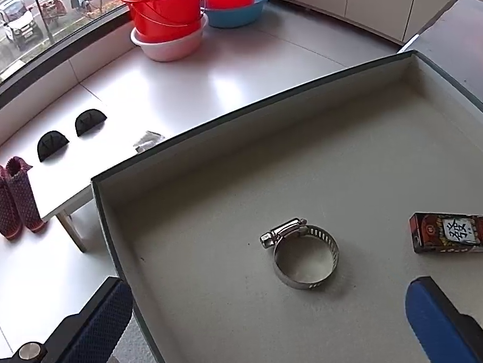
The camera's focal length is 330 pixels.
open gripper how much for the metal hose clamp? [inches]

The metal hose clamp: about 1.5 inches.

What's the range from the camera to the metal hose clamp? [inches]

It's 7.1 inches away.

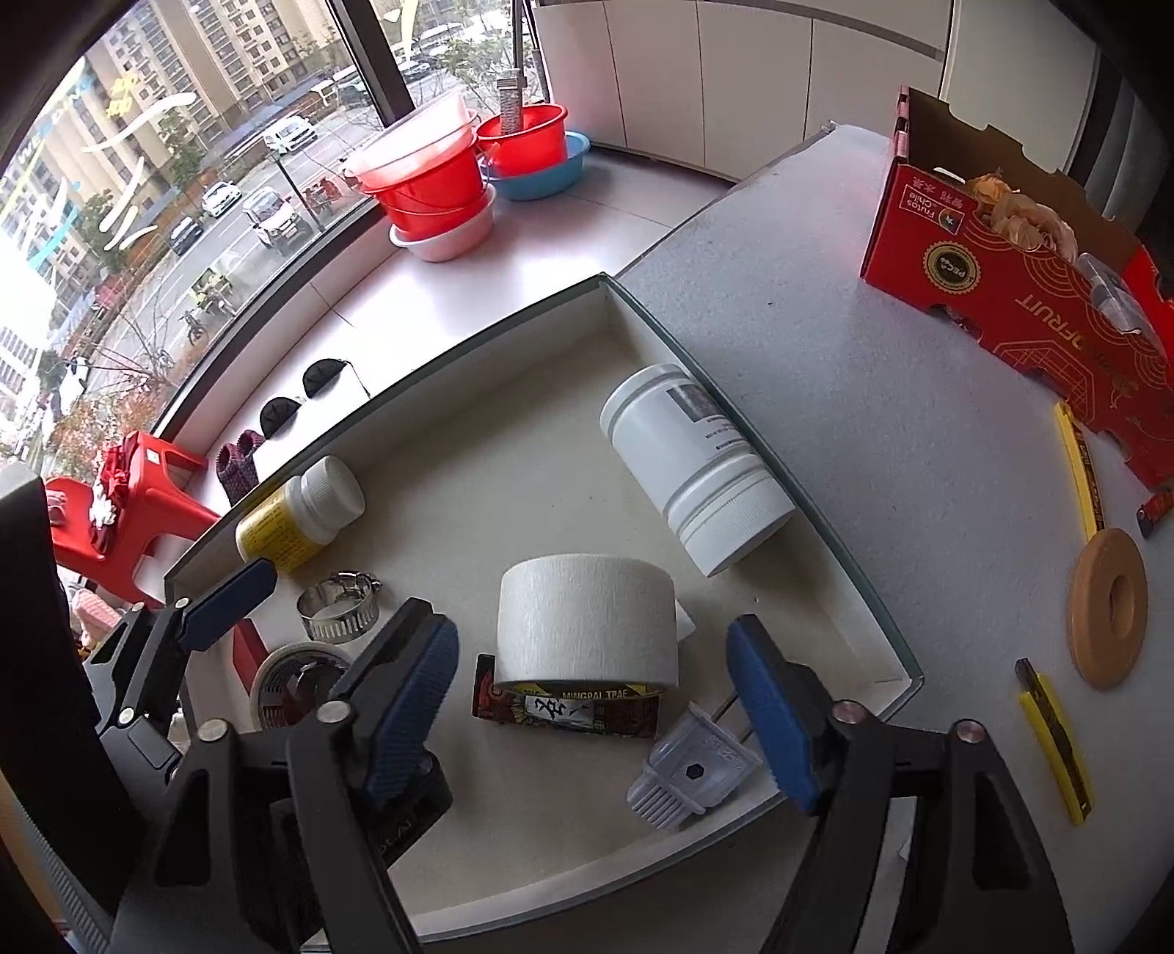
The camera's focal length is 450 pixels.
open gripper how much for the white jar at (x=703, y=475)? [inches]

The white jar at (x=703, y=475): about 1.5 inches.

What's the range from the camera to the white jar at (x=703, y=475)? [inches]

It's 5.4 inches away.

